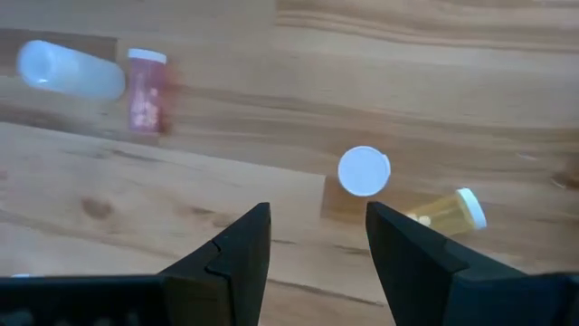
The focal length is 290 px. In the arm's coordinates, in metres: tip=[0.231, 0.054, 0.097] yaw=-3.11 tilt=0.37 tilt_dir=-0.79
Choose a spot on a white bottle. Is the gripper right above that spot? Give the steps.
White bottle: pixel (59, 69)
Spot straight below the gripper: (348, 175)
Offset right in the image: about -0.189 m
Offset up in the image: about 0.073 m
Image right, in the arm's axes = (cos(yaw), sin(yaw)) = (cos(-3.11), sin(-3.11)) = (-1.000, -0.032)
Image up, in the arm's axes = (-sin(yaw), cos(yaw)) = (0.032, -1.000)
Move = offset right * image right + offset up * image up = -0.189 * (-1.000, -0.032) + 0.073 * (0.032, -1.000) = (0.191, -0.067) m
New position = tip + move = (0.231, 0.054) + (0.191, -0.067) = (0.422, -0.013) m
Distance to move = sqrt(0.191^2 + (-0.067)^2) = 0.202 m
Lined up (within 0.02 m)? 0.202 >= 0.02, so no
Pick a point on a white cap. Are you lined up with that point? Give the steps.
White cap: pixel (137, 53)
Spot straight below the gripper: (348, 175)
Offset right in the image: about -0.158 m
Offset up in the image: about 0.091 m
Image right, in the arm's axes = (cos(yaw), sin(yaw)) = (cos(-3.11), sin(-3.11)) = (-1.000, -0.032)
Image up, in the arm's axes = (-sin(yaw), cos(yaw)) = (0.032, -1.000)
Move = offset right * image right + offset up * image up = -0.158 * (-1.000, -0.032) + 0.091 * (0.032, -1.000) = (0.161, -0.086) m
New position = tip + move = (0.231, 0.054) + (0.161, -0.086) = (0.392, -0.032) m
Distance to move = sqrt(0.161^2 + (-0.086)^2) = 0.183 m
Lined up (within 0.02 m)? 0.183 >= 0.02, so no
